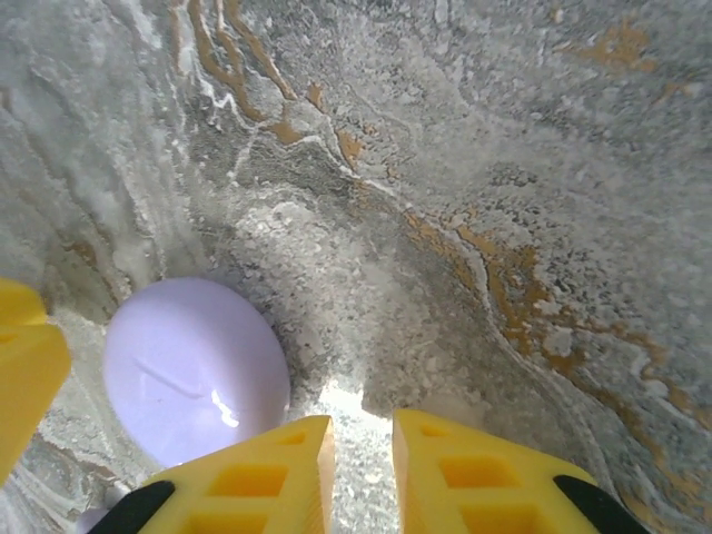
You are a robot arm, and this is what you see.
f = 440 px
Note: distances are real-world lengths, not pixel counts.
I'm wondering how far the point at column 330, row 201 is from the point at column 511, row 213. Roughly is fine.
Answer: 4 centimetres
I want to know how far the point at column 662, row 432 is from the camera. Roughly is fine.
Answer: 8 centimetres
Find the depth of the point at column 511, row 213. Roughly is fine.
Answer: 8 centimetres
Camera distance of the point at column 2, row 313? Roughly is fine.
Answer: 13 centimetres
